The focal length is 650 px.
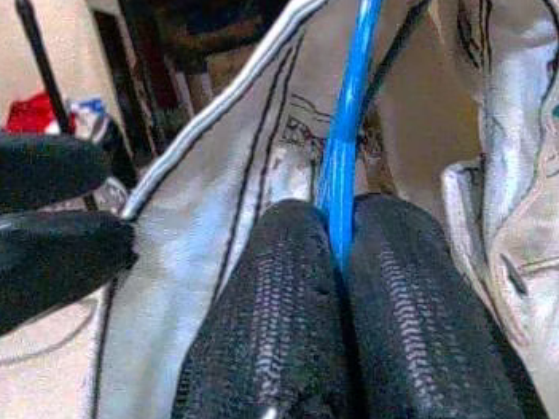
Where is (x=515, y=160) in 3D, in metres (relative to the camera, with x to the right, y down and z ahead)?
(0.051, -0.011, 0.137)

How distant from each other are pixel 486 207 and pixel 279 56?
0.187ft

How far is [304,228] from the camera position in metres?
0.08

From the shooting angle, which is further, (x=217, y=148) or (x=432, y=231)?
(x=217, y=148)

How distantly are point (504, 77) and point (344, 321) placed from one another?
0.282 feet

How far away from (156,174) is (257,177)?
0.070 ft

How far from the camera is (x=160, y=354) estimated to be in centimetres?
14.0

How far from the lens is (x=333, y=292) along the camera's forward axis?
0.07 m

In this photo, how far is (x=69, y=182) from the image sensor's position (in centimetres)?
19.2

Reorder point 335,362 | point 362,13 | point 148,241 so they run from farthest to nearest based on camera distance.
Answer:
point 148,241
point 362,13
point 335,362

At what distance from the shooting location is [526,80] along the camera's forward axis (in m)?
0.13

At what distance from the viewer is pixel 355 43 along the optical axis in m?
0.10

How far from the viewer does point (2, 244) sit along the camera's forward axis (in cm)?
12.9

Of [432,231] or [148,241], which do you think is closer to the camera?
[432,231]

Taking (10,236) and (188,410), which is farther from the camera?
(10,236)

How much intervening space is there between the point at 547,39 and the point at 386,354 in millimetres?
93

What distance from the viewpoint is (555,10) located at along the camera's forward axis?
122 millimetres

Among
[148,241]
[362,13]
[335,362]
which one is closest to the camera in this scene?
[335,362]

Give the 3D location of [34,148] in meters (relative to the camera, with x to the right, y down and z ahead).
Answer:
(-0.072, -0.018, 0.186)

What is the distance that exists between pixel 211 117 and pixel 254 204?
0.89 inches

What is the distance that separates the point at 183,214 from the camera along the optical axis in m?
0.14

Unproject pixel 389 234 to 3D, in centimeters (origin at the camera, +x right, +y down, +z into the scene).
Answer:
(1.3, 0.3, 7.8)
